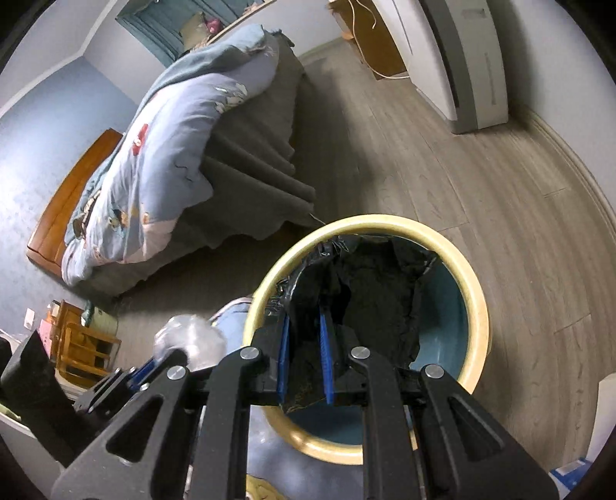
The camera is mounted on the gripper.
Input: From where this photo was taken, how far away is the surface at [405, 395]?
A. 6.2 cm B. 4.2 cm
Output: A
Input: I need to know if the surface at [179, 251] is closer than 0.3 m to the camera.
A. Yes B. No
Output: B
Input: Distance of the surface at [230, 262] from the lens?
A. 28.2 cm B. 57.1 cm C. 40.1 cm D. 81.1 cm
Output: D
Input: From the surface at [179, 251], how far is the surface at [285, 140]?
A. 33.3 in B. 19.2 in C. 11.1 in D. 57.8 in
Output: B
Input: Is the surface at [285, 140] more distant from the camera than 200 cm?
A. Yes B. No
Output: B
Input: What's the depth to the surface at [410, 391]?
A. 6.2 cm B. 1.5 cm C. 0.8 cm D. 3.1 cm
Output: A
